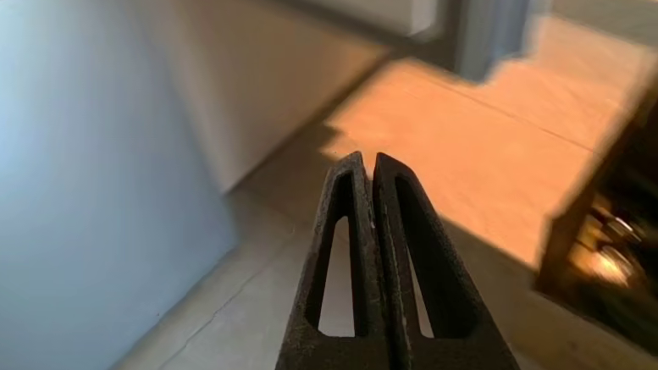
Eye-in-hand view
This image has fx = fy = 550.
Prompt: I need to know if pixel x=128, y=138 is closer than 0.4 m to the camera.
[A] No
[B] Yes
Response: A

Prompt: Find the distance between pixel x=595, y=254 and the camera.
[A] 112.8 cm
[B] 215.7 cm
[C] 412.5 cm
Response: A

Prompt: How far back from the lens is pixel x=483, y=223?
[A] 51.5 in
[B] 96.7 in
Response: A

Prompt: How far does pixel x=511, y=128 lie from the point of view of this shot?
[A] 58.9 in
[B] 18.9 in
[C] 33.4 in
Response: A

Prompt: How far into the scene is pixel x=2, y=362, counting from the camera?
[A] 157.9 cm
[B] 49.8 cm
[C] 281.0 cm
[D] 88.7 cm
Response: D

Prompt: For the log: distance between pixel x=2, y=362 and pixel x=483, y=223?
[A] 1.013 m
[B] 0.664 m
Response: A

